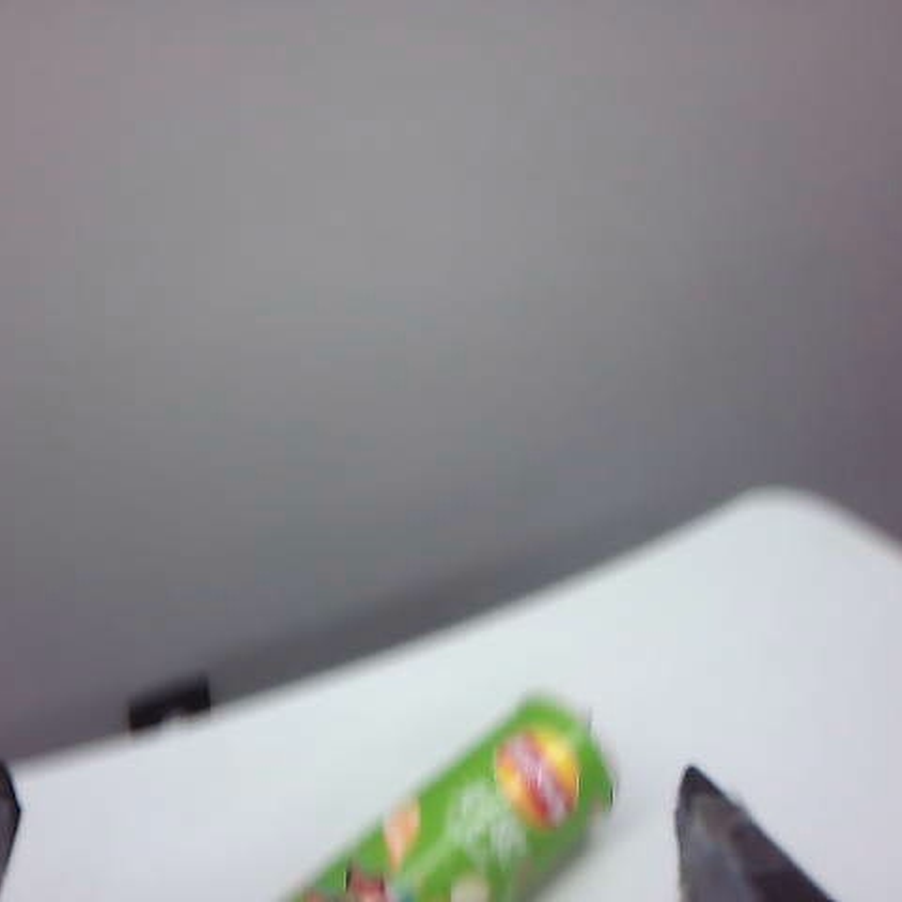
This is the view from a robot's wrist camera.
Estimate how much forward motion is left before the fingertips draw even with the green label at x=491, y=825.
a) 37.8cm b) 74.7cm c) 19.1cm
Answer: c
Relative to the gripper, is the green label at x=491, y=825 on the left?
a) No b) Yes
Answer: a
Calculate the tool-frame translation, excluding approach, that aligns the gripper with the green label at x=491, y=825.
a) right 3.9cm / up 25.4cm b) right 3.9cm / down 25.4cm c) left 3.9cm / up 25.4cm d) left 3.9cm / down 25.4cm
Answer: b
